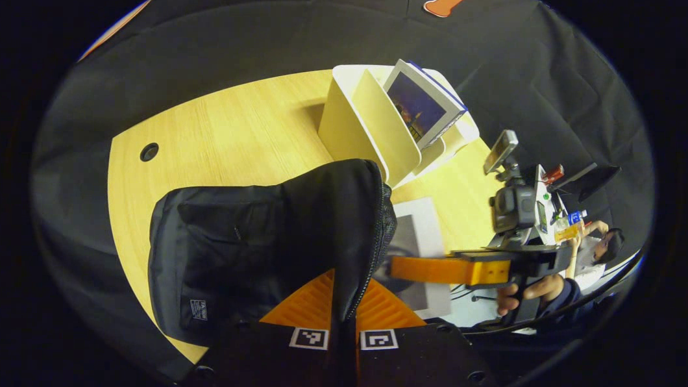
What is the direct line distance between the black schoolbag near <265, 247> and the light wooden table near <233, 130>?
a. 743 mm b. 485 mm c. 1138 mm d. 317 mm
d
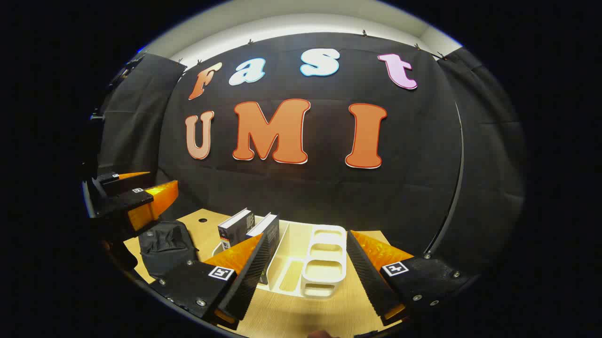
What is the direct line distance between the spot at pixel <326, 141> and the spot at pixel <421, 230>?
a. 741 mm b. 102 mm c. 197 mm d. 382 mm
a
